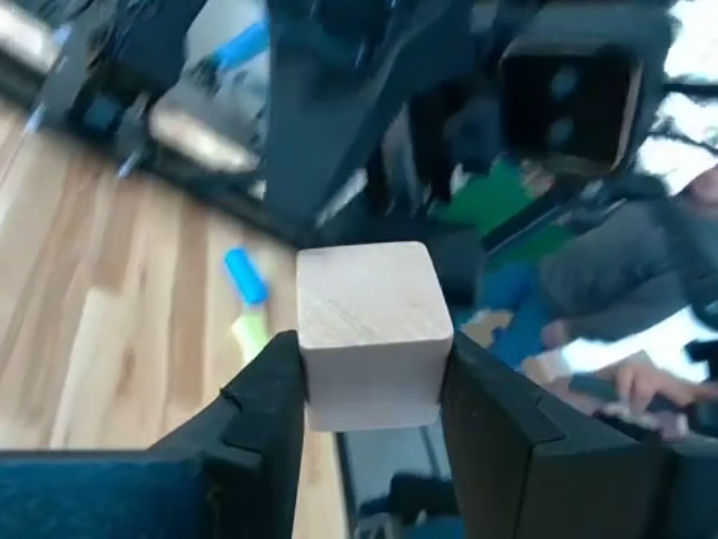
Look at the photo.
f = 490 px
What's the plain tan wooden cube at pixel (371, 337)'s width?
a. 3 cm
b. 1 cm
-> a
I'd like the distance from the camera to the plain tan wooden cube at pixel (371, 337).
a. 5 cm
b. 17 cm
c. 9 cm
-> c
